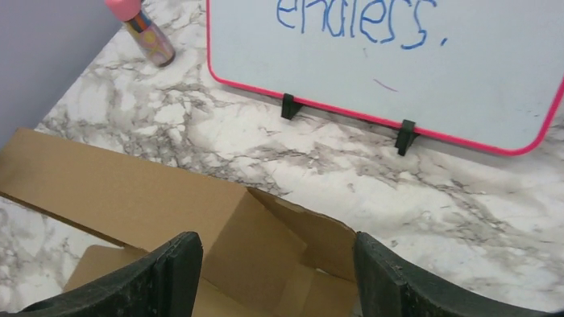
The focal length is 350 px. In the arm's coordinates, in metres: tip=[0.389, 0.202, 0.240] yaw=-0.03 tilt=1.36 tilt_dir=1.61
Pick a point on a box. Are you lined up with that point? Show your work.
Box: pixel (277, 273)
Where the gripper would land if lowered straight down: (349, 313)
Gap right in the picture ≈ -0.033 m
Gap up in the picture ≈ 0.013 m
Picture right, in the arm's axes = (cos(yaw), sin(yaw)) = (cos(-0.03), sin(-0.03)) = (1.000, -0.030)
Picture up, in the arm's axes = (-sin(yaw), cos(yaw)) = (0.030, 1.000)
Move = gap right * picture right + gap up * picture up = -0.033 * (1.000, -0.030) + 0.013 * (0.030, 1.000) = (-0.033, 0.014) m
Target = tip + move = (0.389, 0.202) + (-0.033, 0.014) = (0.356, 0.216) m
Distance to move = sqrt((-0.033)^2 + 0.014^2) = 0.036 m
Lined up (within 0.02 m)? 0.036 >= 0.02, so no
